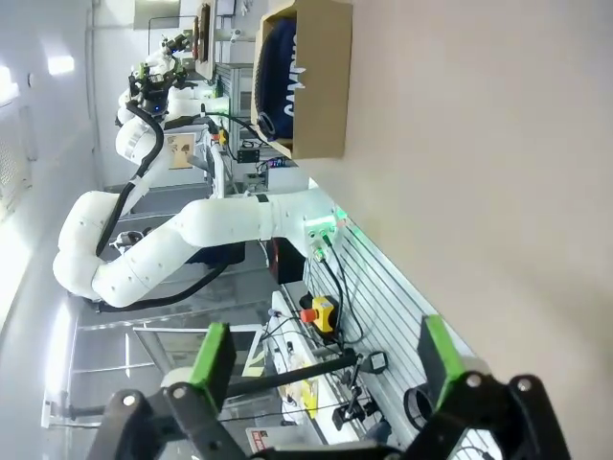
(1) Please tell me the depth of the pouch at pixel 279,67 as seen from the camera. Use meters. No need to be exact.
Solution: The distance from the camera to the pouch at pixel 279,67 is 0.53 meters.
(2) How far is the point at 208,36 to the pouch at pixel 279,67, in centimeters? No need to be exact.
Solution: The distance separating the point at 208,36 and the pouch at pixel 279,67 is roughly 162 centimeters.
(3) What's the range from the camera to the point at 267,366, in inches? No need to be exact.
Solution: The camera is separated from the point at 267,366 by 48 inches.
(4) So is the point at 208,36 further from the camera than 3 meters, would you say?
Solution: Nope
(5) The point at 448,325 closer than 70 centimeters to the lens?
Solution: Yep
